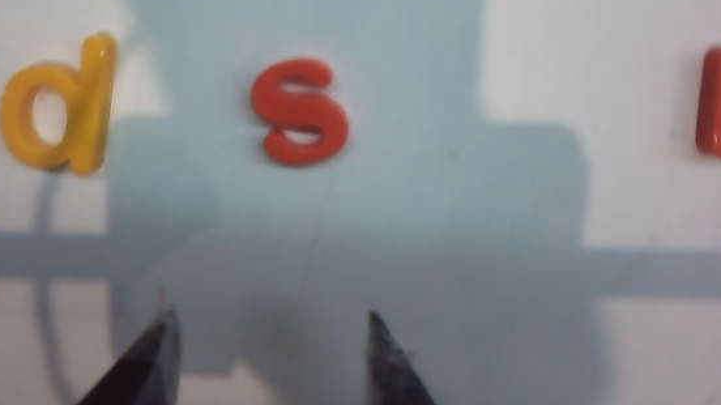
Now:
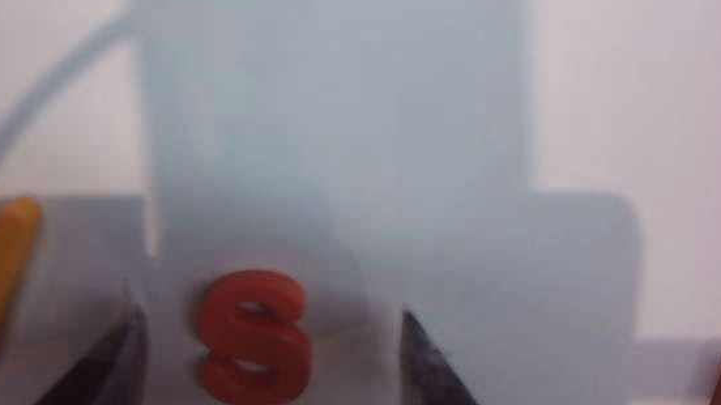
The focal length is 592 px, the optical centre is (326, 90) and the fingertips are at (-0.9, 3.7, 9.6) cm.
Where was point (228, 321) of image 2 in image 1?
[277, 94]
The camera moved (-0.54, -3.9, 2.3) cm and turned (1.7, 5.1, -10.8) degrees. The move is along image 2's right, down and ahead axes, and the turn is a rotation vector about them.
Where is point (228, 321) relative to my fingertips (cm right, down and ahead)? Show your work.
Same point in image 1: (277, 94)
Lens distortion: small
Without the rotation = (277, 94) rotated by (-1.7, -5.1, 10.8) degrees = (222, 97)
Parallax in y = 97 − 321 = -224 px
Pixels from centre = 97 − 90 = 7 px
Depth = (focal length × move down − pixels from centre × move ahead) ÷ parallax = (592 × (-3.9) − 7 × 2.3) ÷ (-224) = (-2308.8 − 16.1) ÷ (-224) = -2324.9 ÷ (-224) = 10.4 cm
Right of the camera = (x − centre x) × depth ÷ focal length = (228 − 326) × 10.4 ÷ 592 = -1.7 cm
Down from the camera = (y − centre y) × depth ÷ focal length = (321 − 90) × 10.4 ÷ 592 = 4.1 cm
From the fingertips = (right, down, depth) − fingertips = (-1.7, 4.1, 10.4) − (-0.9, 3.7, 9.6) = (-0.8, 0.4, 0.8) cm
Between the fingers? maybe
